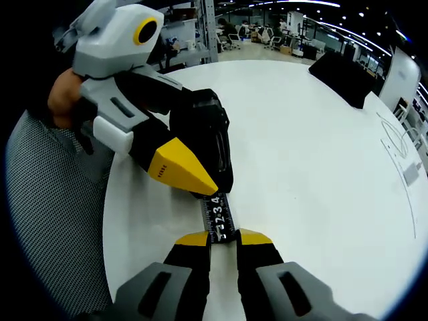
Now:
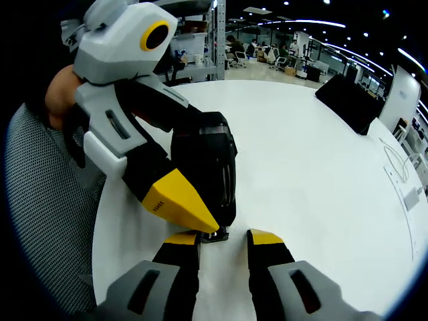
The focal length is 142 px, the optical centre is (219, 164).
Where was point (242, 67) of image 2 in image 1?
[236, 48]
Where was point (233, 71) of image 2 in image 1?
[227, 54]
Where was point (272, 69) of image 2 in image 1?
[267, 49]
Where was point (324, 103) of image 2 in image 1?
[318, 79]
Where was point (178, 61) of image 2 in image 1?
[171, 48]
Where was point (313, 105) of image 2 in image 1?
[308, 81]
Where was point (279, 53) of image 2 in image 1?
[274, 33]
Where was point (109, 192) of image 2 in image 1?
[115, 177]
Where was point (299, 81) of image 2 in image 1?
[295, 60]
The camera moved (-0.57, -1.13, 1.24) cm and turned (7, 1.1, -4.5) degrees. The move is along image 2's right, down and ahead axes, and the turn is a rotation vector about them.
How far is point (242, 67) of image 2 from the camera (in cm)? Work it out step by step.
Match in image 1: (236, 48)
Lens distortion: too large to triangulate
Depth by eye ~ 362.5 cm
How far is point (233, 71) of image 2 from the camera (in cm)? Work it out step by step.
Match in image 1: (227, 54)
Lens distortion: too large to triangulate
Depth by eye ~ 315.6 cm
